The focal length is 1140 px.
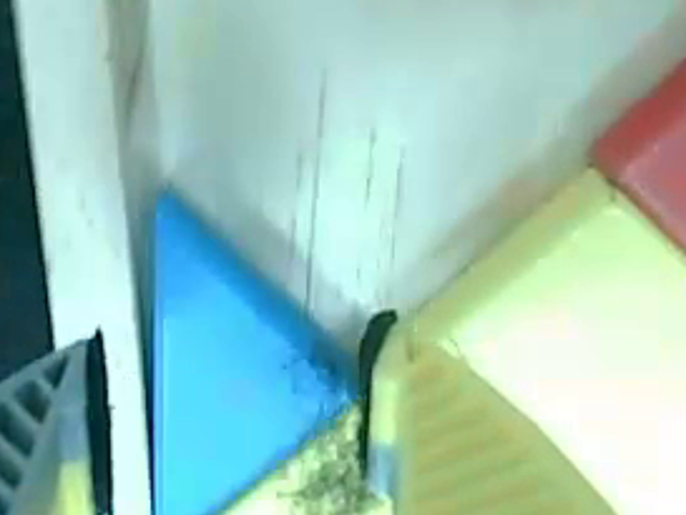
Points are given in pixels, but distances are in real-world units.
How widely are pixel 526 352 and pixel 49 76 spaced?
7.6cm

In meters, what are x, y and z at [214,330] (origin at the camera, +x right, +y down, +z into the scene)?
(-0.017, 0.010, 0.157)

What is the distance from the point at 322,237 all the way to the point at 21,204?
0.043m

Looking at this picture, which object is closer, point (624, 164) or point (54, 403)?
point (54, 403)

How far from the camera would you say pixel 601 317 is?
6.49 inches

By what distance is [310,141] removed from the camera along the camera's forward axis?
15.7cm

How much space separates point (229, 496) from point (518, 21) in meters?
0.077

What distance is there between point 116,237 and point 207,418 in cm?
2.9

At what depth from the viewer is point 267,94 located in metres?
0.154

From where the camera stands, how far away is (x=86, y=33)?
0.140 m

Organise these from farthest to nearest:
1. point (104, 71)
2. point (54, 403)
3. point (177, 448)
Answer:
point (177, 448) → point (104, 71) → point (54, 403)

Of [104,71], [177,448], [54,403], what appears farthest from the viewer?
[177,448]

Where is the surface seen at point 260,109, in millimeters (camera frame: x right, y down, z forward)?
(-11, -20, 155)

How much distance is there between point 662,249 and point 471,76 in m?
0.034

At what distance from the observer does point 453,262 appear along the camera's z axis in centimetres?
16.8

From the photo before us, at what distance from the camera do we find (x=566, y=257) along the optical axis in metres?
0.160

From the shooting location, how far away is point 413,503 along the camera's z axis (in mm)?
106

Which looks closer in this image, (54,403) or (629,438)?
(54,403)

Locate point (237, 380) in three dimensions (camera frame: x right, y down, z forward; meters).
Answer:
(-0.015, 0.017, 0.160)

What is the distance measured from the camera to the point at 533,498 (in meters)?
0.106

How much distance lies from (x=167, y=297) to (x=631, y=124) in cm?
6.5

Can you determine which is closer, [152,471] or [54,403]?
[54,403]

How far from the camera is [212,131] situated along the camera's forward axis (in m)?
0.156
